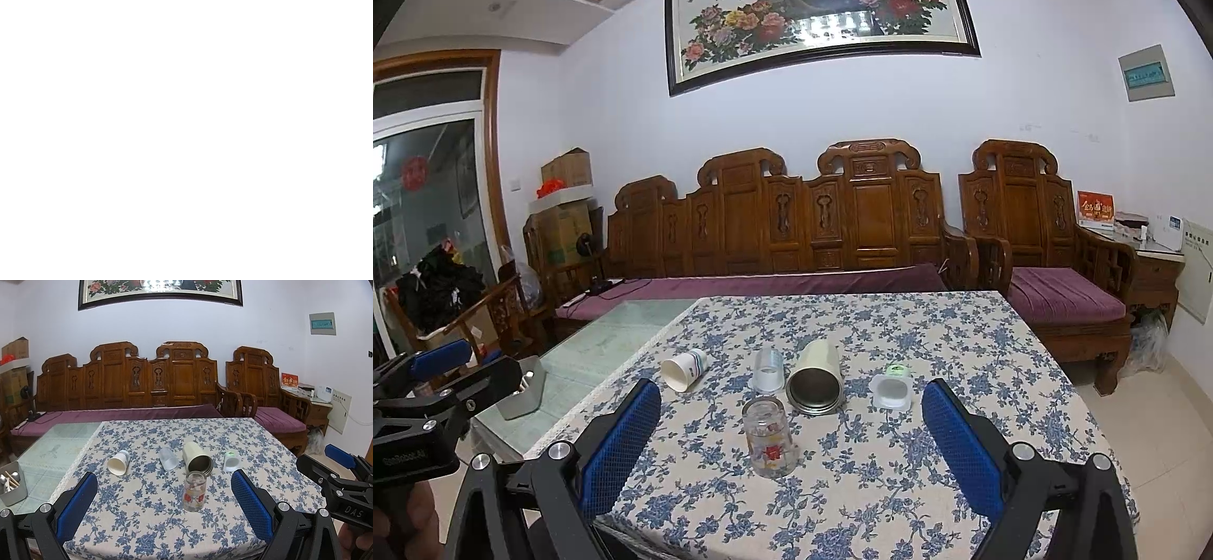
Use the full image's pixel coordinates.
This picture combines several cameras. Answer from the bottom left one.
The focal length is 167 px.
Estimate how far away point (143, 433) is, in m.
0.86
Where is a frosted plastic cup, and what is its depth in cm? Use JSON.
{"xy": [168, 458], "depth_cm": 57.0}
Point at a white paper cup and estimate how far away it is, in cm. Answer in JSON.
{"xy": [118, 462], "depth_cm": 54.5}
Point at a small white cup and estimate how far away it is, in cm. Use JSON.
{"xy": [231, 461], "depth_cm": 55.5}
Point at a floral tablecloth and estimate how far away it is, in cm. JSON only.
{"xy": [151, 512], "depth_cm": 41.7}
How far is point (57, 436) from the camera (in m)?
0.83
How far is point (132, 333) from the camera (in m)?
1.50
